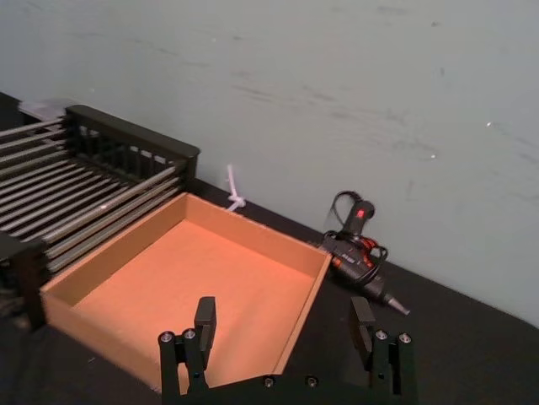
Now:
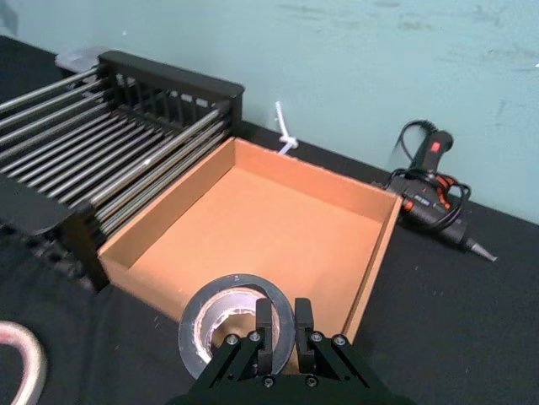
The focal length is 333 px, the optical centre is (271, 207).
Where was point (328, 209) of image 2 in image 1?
[268, 263]
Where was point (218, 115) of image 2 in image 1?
[174, 171]
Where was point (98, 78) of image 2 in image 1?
[61, 128]
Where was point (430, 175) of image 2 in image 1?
[356, 238]
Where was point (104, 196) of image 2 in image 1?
[57, 234]
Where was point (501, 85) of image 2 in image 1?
[408, 169]
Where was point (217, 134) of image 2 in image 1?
[171, 188]
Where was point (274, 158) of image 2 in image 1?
[222, 214]
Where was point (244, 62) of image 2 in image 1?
[202, 128]
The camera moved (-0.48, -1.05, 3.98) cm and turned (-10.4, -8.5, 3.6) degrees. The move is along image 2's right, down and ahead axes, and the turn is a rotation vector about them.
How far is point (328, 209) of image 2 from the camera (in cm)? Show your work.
Same point in image 1: (268, 263)
Lens distortion: small
Without the rotation = (268, 263) rotated by (10.4, 8.5, -3.6) degrees = (319, 201)
Shift in x = 319 − 328 = -9 px, too small to triangulate
Estimated depth ≈ 36.5 cm
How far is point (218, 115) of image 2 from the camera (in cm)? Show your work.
Same point in image 1: (174, 171)
Lens distortion: small
Without the rotation = (174, 171) rotated by (10.4, 8.5, -3.6) degrees = (219, 115)
Shift in x = 219 − 218 = 1 px, too small to triangulate
Estimated depth ≈ 35.6 cm
